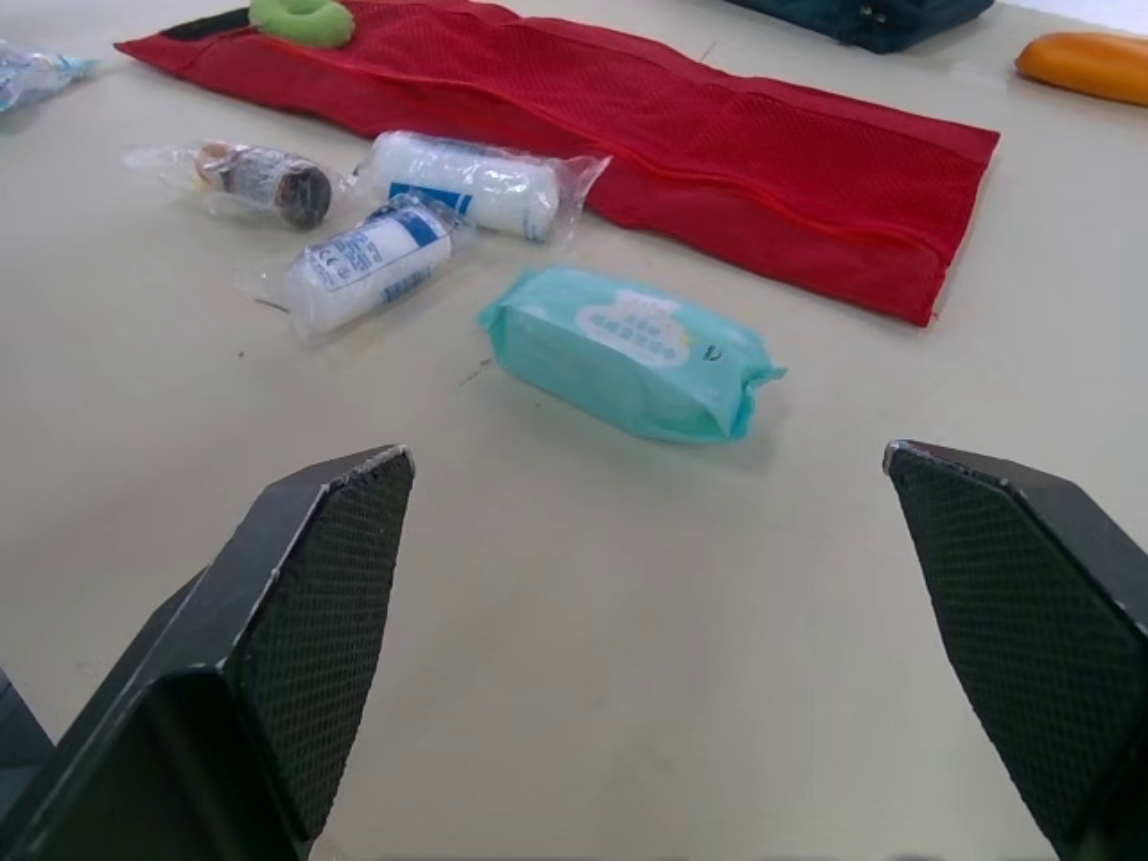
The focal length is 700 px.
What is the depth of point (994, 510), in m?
0.08
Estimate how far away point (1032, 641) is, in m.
0.07
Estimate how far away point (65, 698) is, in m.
0.17
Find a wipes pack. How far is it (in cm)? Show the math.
Pixel: (628, 354)
Opposite edges: (497, 299), (755, 409)
Span in pixels = sqrt((755 - 497)^2 + (409 - 299)^2) = 280 px
Real span ≈ 9.4 cm
Depth = focal length * real span / span in pixels = 700 * 9.4 / 280 = 23.5 cm
